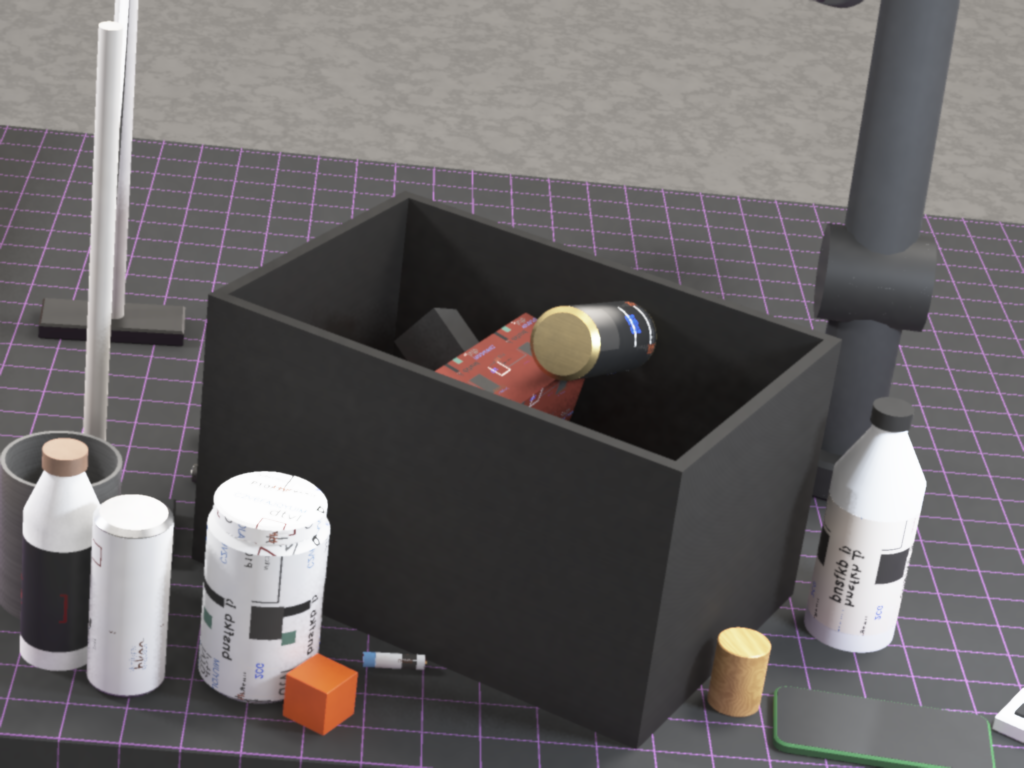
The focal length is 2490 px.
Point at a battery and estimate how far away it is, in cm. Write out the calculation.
Location: (394, 660)
Edge pixels: (362, 659), (426, 662)
Apparent size = √((426 − 362)² + (662 − 659)²) = 64 px
Physical size ≈ 4.5 cm
Distance from the camera = focal length × physical size / apparent size = 2490 × 4.5 / 64 = 175.1 cm
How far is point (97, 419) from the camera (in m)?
1.825
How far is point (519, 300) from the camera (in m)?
1.942
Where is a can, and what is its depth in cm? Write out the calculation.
Location: (129, 595)
Edge pixels: (123, 697), (134, 495)
Apparent size = √((134 − 123)² + (697 − 495)²) = 202 px
Physical size ≈ 14.0 cm
Distance from the camera = focal length × physical size / apparent size = 2490 × 14.0 / 202 = 172.6 cm
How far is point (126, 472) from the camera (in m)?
1.970
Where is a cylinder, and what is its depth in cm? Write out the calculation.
Location: (738, 672)
Edge pixels: (731, 715), (746, 629)
Apparent size = √((746 − 731)² + (715 − 629)²) = 87 px
Physical size ≈ 6.1 cm
Distance from the camera = focal length × physical size / apparent size = 2490 × 6.1 / 87 = 174.6 cm
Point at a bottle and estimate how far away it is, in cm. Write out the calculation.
Location: (58, 560)
Edge pixels: (48, 669), (67, 438)
Apparent size = √((67 − 48)² + (669 − 438)²) = 232 px
Physical size ≈ 16.6 cm
Distance from the camera = focal length × physical size / apparent size = 2490 × 16.6 / 232 = 178.2 cm
